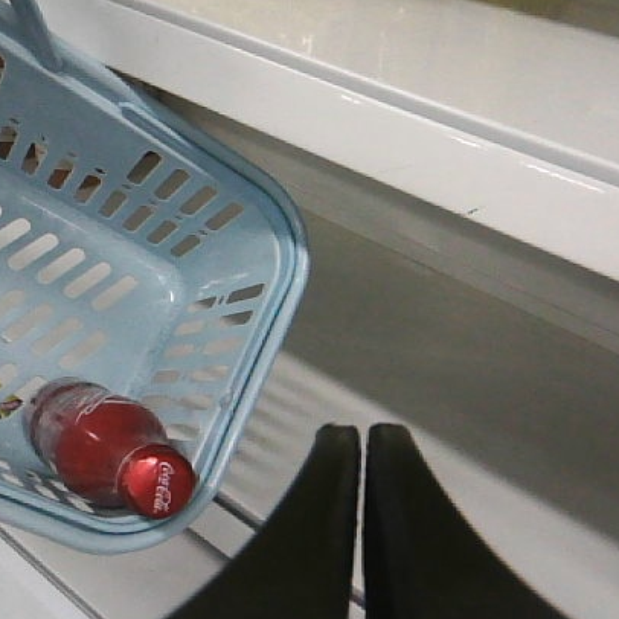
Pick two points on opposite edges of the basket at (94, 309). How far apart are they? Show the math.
Actual size ≈ 22.8 cm
Edges: (94, 61), (94, 552)
Size in the image = 552 − 61 = 491 px
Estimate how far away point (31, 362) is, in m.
0.423
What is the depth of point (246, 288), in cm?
41.1
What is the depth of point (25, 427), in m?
0.396
